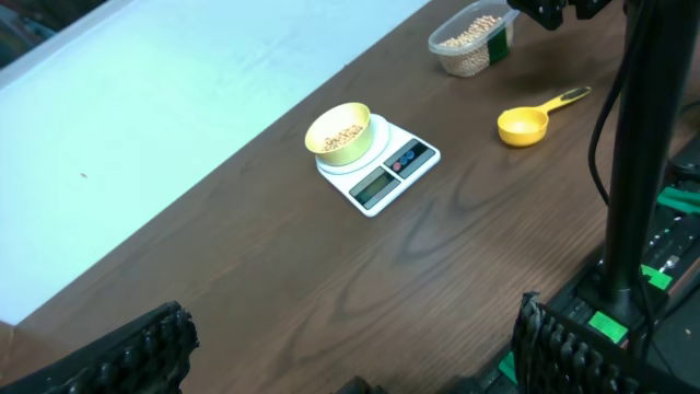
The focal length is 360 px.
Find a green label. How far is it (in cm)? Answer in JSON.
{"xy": [602, 322], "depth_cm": 31.1}
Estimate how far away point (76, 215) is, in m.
0.75
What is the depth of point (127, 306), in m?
0.65
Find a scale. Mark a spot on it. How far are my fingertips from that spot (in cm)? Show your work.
Where the fingertips would meet: at (349, 323), depth ≈ 9.5 cm
Scale: at (399, 158), depth ≈ 56.8 cm
Forward = object depth - fingertip depth = 56.8 - 9.5 = 47.3 cm
Right of the fingertips ≈ 7.5 cm
Down from the fingertips ≈ -9.6 cm
Distance = √(forward² + right² + down²) = √(47.3² + 7.5² + (-9.6)²) = 48.8 cm
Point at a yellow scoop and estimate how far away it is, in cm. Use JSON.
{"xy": [523, 120], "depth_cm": 50.6}
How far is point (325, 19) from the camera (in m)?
0.85
